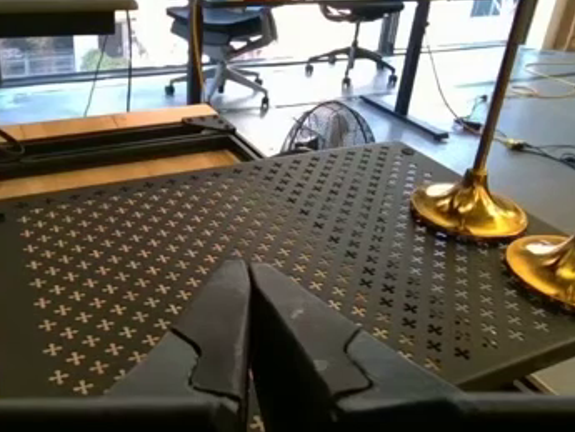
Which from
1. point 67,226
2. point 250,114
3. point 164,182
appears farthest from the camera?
point 250,114

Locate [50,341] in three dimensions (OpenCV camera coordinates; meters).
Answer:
(-0.099, 0.053, 0.215)

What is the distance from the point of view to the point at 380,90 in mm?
3799

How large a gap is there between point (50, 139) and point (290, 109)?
2.827 meters

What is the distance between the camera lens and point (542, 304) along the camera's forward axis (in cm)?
27.7

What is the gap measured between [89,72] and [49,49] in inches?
12.20

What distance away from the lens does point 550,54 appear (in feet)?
16.501

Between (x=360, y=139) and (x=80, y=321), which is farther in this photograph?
(x=360, y=139)

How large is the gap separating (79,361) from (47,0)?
34.15 inches

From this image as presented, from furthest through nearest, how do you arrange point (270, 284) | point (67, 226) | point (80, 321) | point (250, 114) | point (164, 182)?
point (250, 114), point (164, 182), point (67, 226), point (80, 321), point (270, 284)

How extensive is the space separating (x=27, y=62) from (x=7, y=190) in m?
3.214

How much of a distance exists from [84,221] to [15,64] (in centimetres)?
354.7

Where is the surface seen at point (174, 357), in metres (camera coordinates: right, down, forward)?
(-0.014, 0.017, 0.065)

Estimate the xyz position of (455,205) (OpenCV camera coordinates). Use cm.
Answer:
(9.7, -0.6, 33.6)

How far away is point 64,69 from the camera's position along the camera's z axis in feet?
11.297

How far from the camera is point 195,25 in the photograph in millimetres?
2503

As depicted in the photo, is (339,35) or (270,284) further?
(339,35)

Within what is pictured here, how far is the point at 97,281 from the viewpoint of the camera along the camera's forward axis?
0.252 meters

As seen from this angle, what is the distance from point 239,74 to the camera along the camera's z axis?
3.470 m

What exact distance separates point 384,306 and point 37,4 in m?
0.876

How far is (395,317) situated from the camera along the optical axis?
255 millimetres

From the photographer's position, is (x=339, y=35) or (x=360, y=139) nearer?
(x=360, y=139)

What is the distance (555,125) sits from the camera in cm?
347.3
